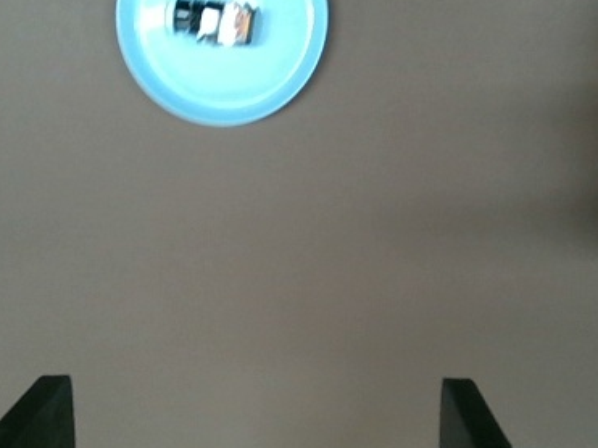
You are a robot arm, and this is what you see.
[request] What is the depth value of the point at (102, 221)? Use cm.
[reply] 60.5 centimeters
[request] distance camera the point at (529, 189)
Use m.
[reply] 0.572 meters
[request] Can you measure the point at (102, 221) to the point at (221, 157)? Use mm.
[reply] 135 millimeters
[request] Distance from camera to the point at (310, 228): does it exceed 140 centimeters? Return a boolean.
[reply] false
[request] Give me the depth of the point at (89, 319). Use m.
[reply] 0.634 meters
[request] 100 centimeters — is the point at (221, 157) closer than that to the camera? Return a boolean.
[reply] true
